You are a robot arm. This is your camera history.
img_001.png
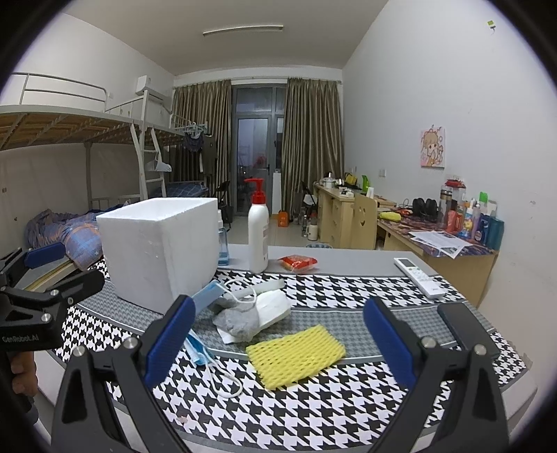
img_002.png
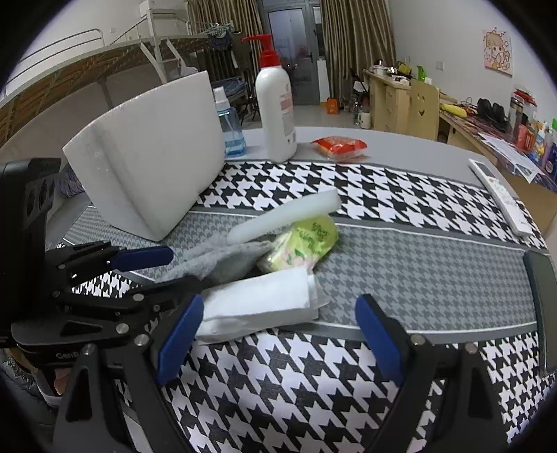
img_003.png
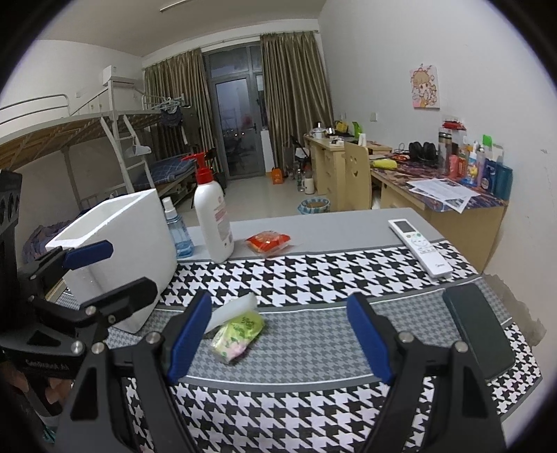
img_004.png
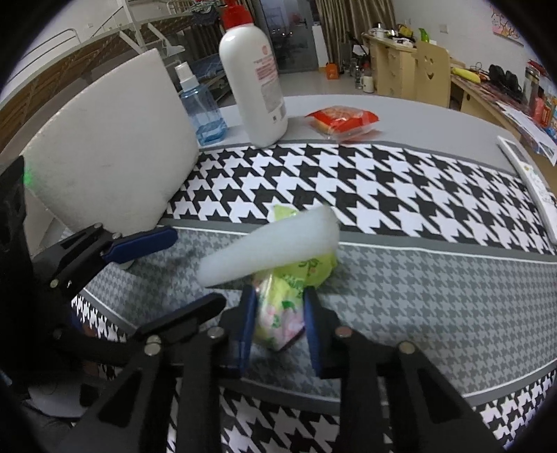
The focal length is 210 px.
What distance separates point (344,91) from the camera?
78.3 inches.
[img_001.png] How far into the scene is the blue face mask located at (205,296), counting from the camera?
10.6 inches.
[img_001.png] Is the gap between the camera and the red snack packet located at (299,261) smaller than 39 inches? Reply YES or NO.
YES.
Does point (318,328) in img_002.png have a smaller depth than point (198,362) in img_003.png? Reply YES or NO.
YES.
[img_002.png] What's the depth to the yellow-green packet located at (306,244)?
6.6 inches.
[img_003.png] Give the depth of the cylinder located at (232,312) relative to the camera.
8.7 inches.
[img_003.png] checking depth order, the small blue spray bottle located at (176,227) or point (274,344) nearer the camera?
Point (274,344).
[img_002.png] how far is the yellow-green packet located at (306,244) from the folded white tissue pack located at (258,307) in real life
2.6 inches.
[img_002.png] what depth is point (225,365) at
5.1 inches.
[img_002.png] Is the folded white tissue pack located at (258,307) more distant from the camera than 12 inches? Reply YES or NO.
NO.
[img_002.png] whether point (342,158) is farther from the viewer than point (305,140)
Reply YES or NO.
NO.
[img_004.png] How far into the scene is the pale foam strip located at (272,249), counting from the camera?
3.9 inches.
